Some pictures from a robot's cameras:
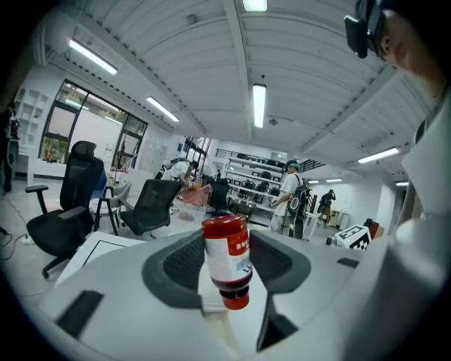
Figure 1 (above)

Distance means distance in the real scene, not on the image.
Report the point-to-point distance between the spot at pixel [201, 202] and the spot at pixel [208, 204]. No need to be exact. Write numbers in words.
twenty-seven centimetres
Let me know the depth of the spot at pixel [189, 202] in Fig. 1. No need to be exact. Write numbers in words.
two hundred eighty-one centimetres
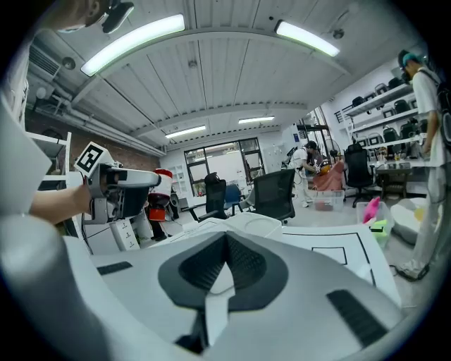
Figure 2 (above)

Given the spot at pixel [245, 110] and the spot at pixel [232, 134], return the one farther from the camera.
the spot at pixel [232, 134]
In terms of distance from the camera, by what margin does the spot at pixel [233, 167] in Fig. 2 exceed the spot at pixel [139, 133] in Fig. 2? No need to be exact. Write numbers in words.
one hundred seventy-four centimetres
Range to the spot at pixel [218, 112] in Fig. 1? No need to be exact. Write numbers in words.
two hundred seventy-nine centimetres
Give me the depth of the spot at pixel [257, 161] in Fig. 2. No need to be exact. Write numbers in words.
four hundred twenty-four centimetres
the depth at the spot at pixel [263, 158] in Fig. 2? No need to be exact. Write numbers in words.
four hundred nineteen centimetres
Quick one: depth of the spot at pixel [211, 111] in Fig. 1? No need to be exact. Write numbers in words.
two hundred seventy-six centimetres
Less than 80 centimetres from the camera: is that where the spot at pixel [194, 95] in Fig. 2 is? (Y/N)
N
